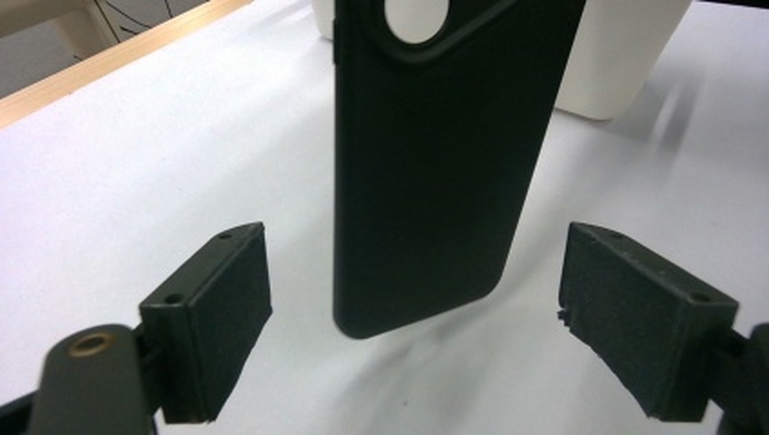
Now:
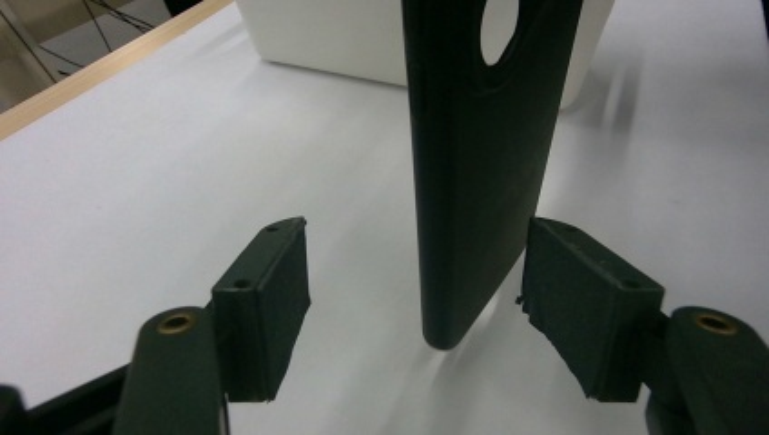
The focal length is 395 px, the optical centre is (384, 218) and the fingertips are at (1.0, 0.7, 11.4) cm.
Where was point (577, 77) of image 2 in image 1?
[632, 87]
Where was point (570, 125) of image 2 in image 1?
[617, 136]
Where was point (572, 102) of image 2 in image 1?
[623, 112]
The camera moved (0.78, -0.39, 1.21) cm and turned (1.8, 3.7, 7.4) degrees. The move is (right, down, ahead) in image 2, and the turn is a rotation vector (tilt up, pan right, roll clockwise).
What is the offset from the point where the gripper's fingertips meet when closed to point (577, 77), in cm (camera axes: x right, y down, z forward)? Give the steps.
Match in image 1: (632, 87)
Lens distortion: small
Corrected for the turn = (632, 87) rotated by (-1.8, -3.7, -7.4) degrees = (578, 77)
Shift in x = 578 - 577 = 1 px, too small to triangulate
Depth by eye ≈ 24.2 cm
Right of the camera = (x - centre x) × depth / focal length = (577 - 384) × 24.2 / 395 = 11.8 cm
Down from the camera = (y - centre y) × depth / focal length = (77 - 218) × 24.2 / 395 = -8.6 cm
Offset = (right, down, depth) - fingertips = (11.8, -8.6, 24.2) - (1.0, 0.7, 11.4) = (10.8, -9.3, 12.8) cm
Would the fingertips close on that exact spot? no
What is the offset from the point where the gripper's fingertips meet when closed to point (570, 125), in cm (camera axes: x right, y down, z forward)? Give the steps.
Match in image 1: (617, 136)
Lens distortion: small
Corrected for the turn = (617, 136) rotated by (-1.8, -3.7, -7.4) degrees = (571, 125)
Shift in x = 571 - 570 = 1 px, too small to triangulate
Depth by eye ≈ 26.2 cm
Right of the camera = (x - centre x) × depth / focal length = (570 - 384) × 26.2 / 395 = 12.3 cm
Down from the camera = (y - centre y) × depth / focal length = (125 - 218) × 26.2 / 395 = -6.2 cm
Offset = (right, down, depth) - fingertips = (12.3, -6.2, 26.2) - (1.0, 0.7, 11.4) = (11.3, -6.9, 14.8) cm
Would the fingertips close on that exact spot? no
